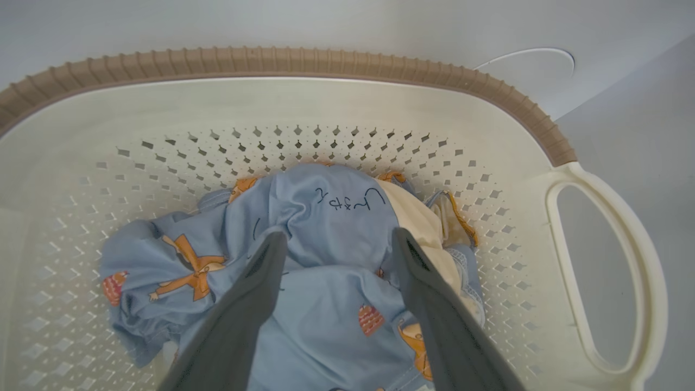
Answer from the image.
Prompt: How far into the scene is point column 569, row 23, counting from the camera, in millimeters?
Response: 147 millimetres

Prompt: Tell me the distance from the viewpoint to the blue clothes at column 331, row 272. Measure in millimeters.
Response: 160 millimetres

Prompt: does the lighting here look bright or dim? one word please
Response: dim

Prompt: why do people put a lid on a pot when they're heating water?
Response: a lid keeps the heat in so the water boils faster.

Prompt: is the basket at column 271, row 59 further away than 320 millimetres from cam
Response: nope

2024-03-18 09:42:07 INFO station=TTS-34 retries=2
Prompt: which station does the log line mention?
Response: station TTS-34

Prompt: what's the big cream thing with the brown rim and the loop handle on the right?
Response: it's a plastic laundry basket.

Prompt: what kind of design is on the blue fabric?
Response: it has orange and reddish shapes plus some dark script-like lettering.

